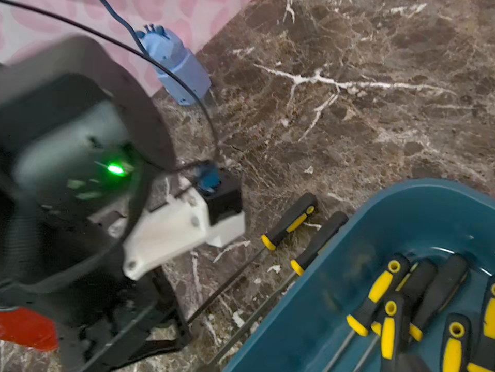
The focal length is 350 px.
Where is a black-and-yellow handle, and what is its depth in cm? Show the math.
Location: (302, 208)
Endpoints: (265, 245), (315, 196)
Span in the image = sqrt((315 - 265)^2 + (245 - 196)^2) = 70 px
Real span ≈ 6.1 cm
Depth = focal length * real span / span in the image = 350 * 6.1 / 70 = 30.5 cm
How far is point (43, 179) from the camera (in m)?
0.15
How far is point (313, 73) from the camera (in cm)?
44.4
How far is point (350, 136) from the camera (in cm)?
36.3
